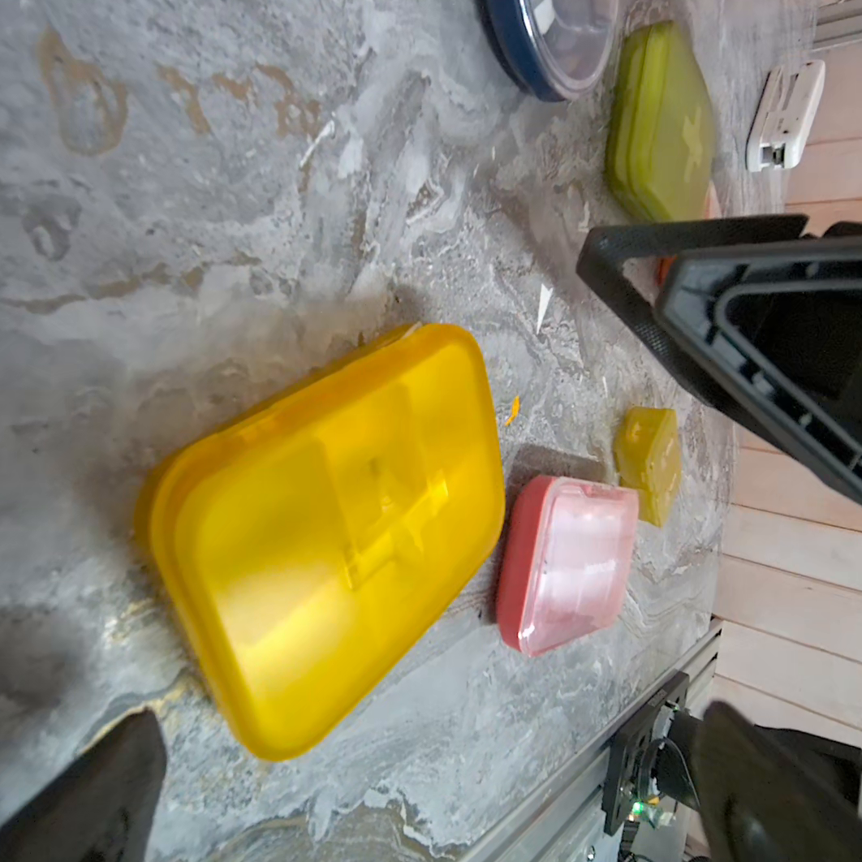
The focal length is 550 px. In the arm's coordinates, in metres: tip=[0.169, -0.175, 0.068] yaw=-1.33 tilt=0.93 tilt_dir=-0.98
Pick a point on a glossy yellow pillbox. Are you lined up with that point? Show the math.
Glossy yellow pillbox: at (326, 537)
Going straight down, the gripper lands at: (299, 652)
Error right in the image ≈ 0.009 m
Error up in the image ≈ 0.023 m
Image right, in the arm's axes = (cos(yaw), sin(yaw)) = (cos(-1.33), sin(-1.33)) = (0.238, -0.971)
Image up, in the arm's axes = (-sin(yaw), cos(yaw)) = (0.971, 0.238)
Move = error right × image right + error up × image up = 0.009 × (0.238, -0.971) + 0.023 × (0.971, 0.238) = (0.024, -0.003) m
New position = tip + move = (0.169, -0.175) + (0.024, -0.003) = (0.193, -0.178) m
Distance to move = √(0.024² + (-0.003)²) = 0.024 m
Lined up (within 0.02 m)? 0.024 ≥ 0.02, so no
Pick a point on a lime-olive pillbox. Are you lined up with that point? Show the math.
Lime-olive pillbox: at (661, 126)
Going straight down, the gripper lands at: (299, 652)
Error right in the image ≈ 0.203 m
Error up in the image ≈ 0.142 m
Image right, in the arm's axes = (cos(yaw), sin(yaw)) = (cos(-1.33), sin(-1.33)) = (0.238, -0.971)
Image up, in the arm's axes = (-sin(yaw), cos(yaw)) = (0.971, 0.238)
Move = error right × image right + error up × image up = 0.203 × (0.238, -0.971) + 0.142 × (0.971, 0.238) = (0.186, -0.163) m
New position = tip + move = (0.169, -0.175) + (0.186, -0.163) = (0.355, -0.338) m
Distance to move = √(0.186² + (-0.163)²) = 0.247 m
Lined up (within 0.02 m)? 0.247 ≥ 0.02, so no
